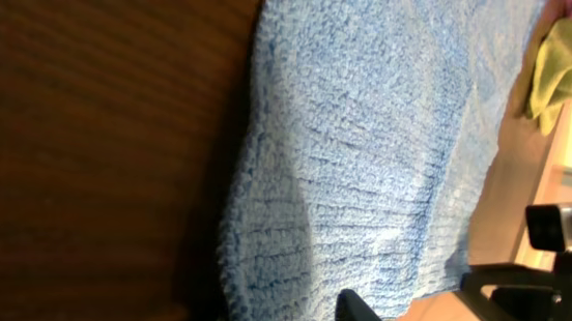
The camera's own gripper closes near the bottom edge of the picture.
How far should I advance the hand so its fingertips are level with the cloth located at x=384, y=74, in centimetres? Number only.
7
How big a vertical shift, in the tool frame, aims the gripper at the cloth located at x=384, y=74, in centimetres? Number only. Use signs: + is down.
-5
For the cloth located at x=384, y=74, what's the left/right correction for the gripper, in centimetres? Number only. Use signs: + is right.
+4
